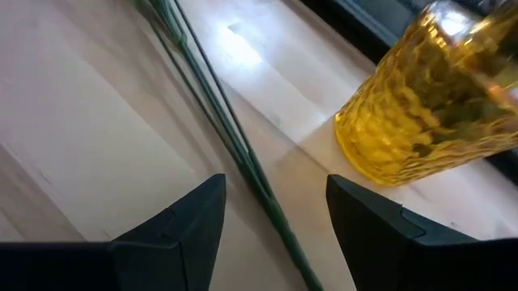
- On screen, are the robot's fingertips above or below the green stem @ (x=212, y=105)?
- The robot's fingertips appear below the green stem @ (x=212, y=105) in the frame.
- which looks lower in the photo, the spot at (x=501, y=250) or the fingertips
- The spot at (x=501, y=250) is lower in the photo.
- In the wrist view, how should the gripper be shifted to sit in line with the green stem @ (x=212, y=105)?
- Centering the claw on the green stem @ (x=212, y=105) means moving it 0.033 m left and 0.027 m up.
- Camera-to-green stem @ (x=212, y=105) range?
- The estimated depth of the green stem @ (x=212, y=105) from the camera is 0.130 m.
